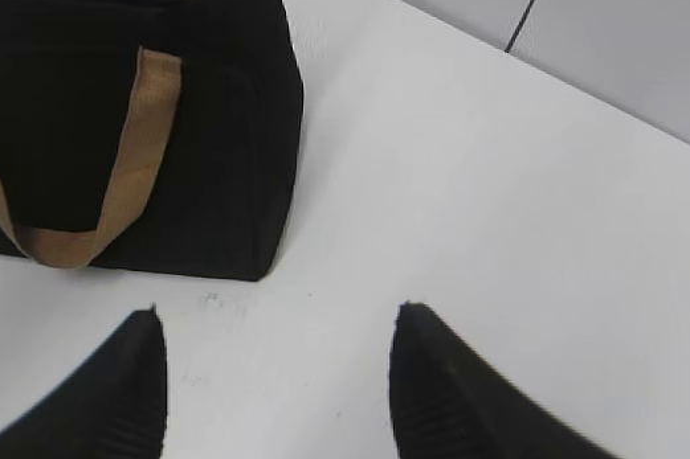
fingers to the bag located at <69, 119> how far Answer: 282 millimetres
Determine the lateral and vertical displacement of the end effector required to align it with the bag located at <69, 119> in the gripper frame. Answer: 114 millimetres to the left / 23 millimetres down
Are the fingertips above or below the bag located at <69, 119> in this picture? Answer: below
